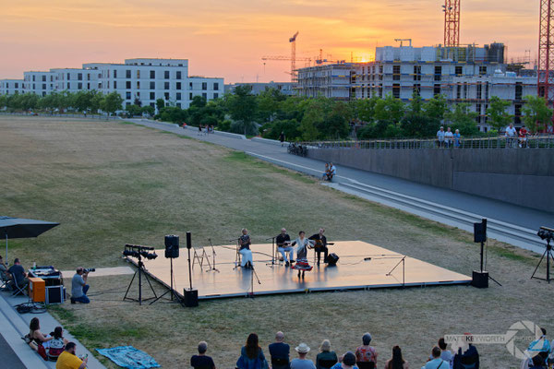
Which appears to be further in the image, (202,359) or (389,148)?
(389,148)

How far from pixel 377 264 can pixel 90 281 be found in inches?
334

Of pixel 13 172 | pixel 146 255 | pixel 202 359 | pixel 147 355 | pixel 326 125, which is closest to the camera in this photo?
pixel 202 359

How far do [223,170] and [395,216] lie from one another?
1591 centimetres

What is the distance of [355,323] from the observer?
14.9 m

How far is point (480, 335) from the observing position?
13969mm

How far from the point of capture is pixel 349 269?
19.4 m

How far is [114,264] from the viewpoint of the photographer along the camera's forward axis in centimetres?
2056

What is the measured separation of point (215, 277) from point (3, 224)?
579cm

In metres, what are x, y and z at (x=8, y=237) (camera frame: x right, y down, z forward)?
(-7.20, 1.42, 17.62)

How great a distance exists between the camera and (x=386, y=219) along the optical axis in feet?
94.6

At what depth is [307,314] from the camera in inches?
609

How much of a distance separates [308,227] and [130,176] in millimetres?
16371

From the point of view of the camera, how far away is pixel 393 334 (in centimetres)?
1405

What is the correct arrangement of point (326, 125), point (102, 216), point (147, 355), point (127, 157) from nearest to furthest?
1. point (147, 355)
2. point (102, 216)
3. point (127, 157)
4. point (326, 125)

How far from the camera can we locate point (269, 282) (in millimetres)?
17812

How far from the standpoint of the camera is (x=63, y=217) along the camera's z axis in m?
27.8

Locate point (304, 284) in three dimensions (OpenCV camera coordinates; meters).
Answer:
(0.73, 2.70, 17.70)

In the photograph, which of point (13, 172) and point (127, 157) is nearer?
point (13, 172)

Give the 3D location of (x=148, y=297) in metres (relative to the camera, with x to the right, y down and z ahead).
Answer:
(-3.27, 2.87, 16.69)

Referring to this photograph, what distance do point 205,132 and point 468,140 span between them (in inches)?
1738

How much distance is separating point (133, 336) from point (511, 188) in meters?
23.0

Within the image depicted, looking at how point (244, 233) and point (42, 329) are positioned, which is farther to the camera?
point (244, 233)
